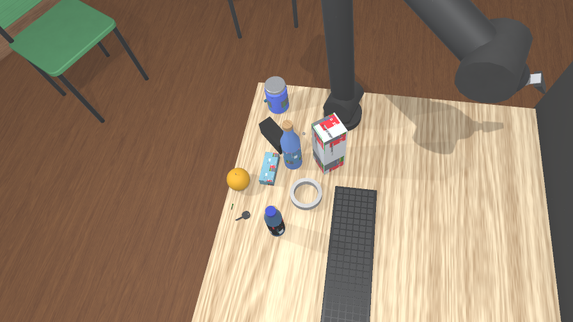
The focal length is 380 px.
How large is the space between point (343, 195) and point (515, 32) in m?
0.668

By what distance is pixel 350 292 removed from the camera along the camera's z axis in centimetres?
104.7

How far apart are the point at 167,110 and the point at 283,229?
1.447 m

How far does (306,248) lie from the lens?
1.133m

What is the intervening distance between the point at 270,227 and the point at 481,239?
61.1 centimetres

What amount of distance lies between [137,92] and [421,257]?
197.2 centimetres

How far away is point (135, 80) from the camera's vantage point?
2.420 meters

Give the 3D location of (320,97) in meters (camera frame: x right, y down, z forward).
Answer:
(0.125, -0.232, 1.381)

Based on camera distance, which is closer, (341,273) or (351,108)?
(341,273)

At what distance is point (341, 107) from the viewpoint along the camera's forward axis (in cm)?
119.2

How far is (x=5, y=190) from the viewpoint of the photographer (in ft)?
6.999

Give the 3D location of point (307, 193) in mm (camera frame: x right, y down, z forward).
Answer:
(69, 103, 1213)

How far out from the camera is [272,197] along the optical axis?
1.217 metres

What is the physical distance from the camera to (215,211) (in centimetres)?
195.8

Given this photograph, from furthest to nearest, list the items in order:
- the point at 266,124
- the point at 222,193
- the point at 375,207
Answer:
1. the point at 222,193
2. the point at 266,124
3. the point at 375,207

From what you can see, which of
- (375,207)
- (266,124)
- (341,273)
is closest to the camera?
(341,273)

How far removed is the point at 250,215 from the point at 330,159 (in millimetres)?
309

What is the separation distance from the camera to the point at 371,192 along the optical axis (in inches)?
46.31

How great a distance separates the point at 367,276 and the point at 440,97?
1442mm

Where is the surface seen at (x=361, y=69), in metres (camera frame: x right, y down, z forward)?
(0.455, -0.551, 2.294)

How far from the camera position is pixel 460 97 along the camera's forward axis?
2.140 meters

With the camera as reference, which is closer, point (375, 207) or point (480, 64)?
point (480, 64)
